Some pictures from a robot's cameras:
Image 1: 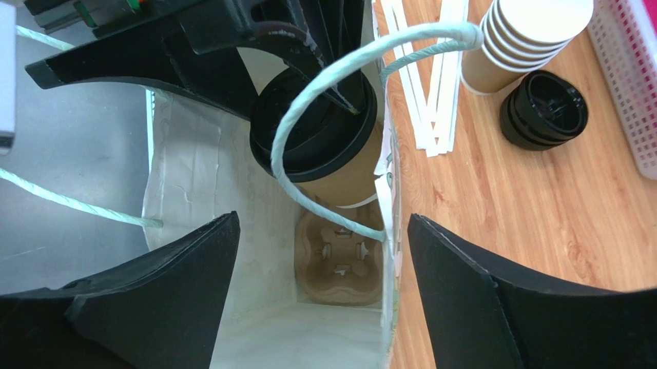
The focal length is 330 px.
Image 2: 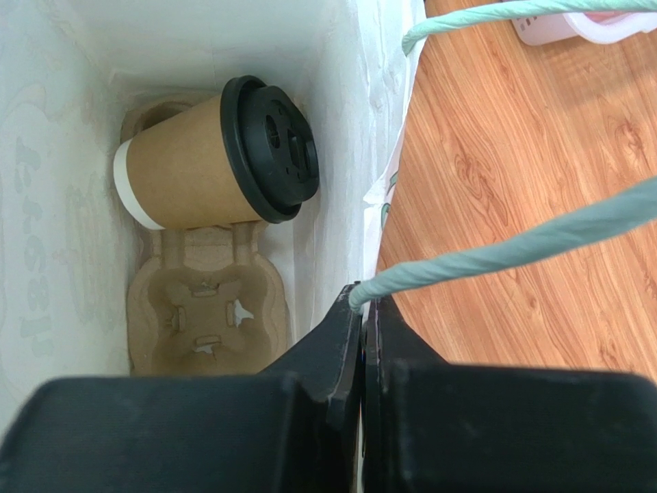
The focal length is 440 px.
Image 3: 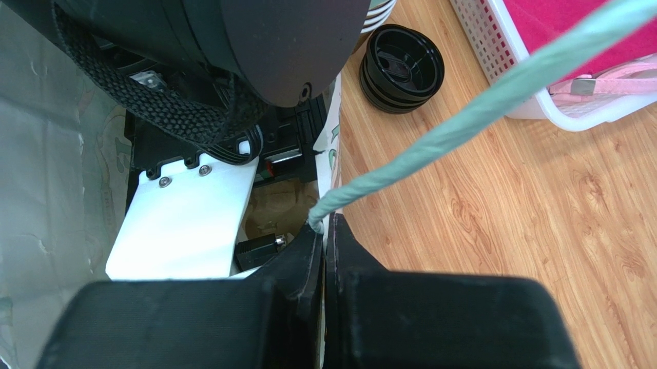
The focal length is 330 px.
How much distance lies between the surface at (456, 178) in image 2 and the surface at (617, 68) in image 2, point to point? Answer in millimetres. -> Approximately 221 millimetres.
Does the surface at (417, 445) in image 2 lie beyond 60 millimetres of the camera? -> no
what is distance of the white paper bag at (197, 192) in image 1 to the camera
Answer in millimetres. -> The camera is 215 millimetres from the white paper bag at (197, 192) in image 1.
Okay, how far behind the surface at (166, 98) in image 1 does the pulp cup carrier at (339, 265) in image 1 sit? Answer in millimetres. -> 207 millimetres farther.
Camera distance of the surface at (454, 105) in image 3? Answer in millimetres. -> Close to 422 millimetres.
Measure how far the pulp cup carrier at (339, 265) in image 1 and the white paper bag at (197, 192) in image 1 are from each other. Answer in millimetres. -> Estimated: 230 millimetres.
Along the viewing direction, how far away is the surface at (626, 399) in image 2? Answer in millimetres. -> Somewhere near 31 millimetres.
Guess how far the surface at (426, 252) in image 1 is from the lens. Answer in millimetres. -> Estimated at 123 millimetres.
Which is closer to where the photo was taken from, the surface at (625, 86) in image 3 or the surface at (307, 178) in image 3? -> Closer: the surface at (307, 178) in image 3
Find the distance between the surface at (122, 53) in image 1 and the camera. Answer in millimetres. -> Its depth is about 147 millimetres.
